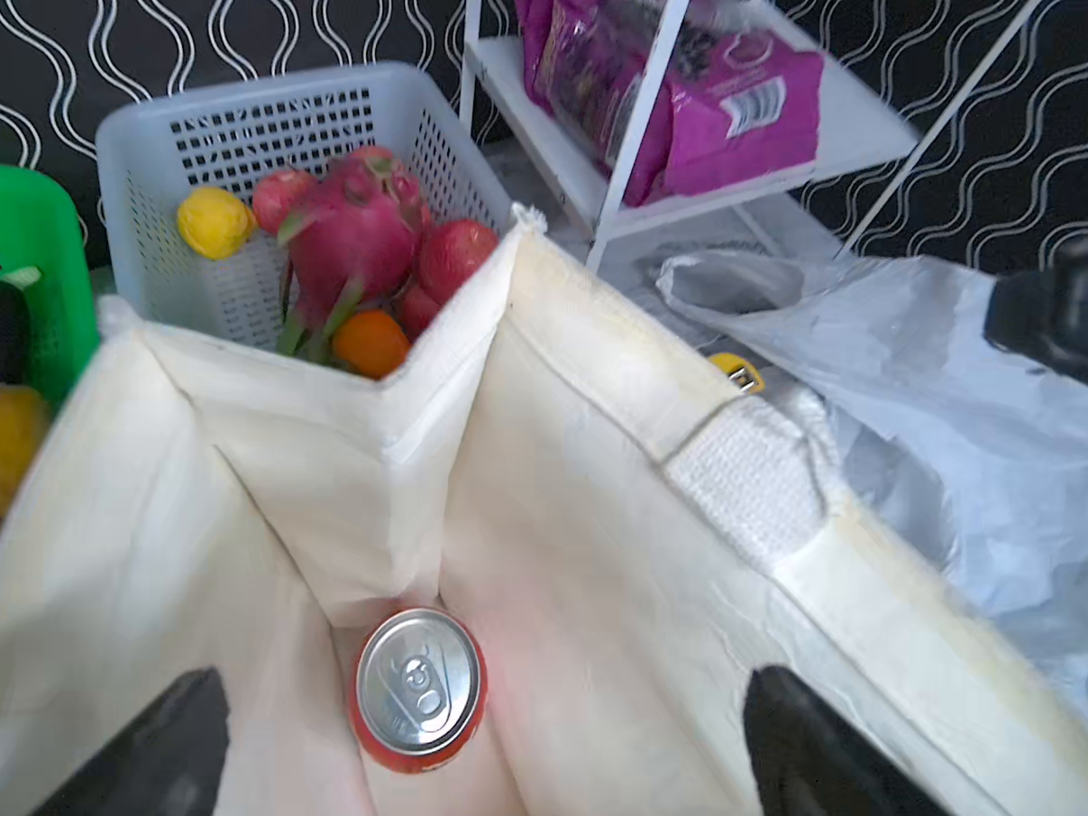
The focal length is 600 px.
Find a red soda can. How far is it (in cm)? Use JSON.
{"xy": [418, 691], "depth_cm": 26.2}
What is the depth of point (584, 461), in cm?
19.4
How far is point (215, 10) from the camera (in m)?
0.451
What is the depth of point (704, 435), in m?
0.168
